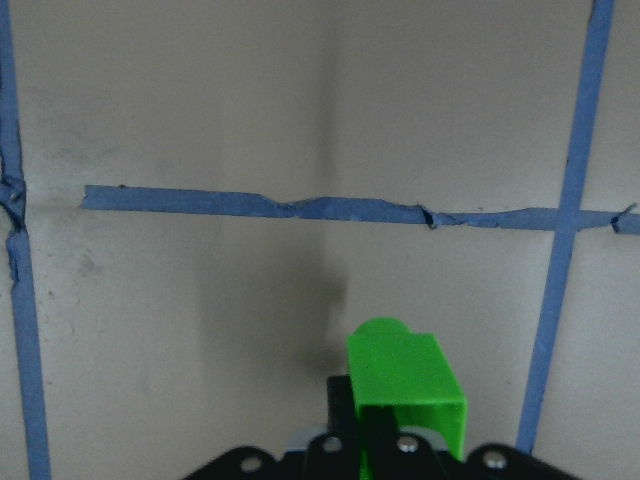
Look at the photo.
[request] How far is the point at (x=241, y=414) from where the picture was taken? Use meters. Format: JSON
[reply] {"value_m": 0.225}
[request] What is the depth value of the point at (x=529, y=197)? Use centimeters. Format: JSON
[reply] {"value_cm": 21.2}
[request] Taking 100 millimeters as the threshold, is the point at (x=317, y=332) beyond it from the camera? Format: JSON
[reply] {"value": true}
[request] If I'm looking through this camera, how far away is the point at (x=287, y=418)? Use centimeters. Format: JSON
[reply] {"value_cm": 22.7}
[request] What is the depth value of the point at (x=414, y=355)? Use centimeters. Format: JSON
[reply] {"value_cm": 16.0}
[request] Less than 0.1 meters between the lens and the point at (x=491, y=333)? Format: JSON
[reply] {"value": false}
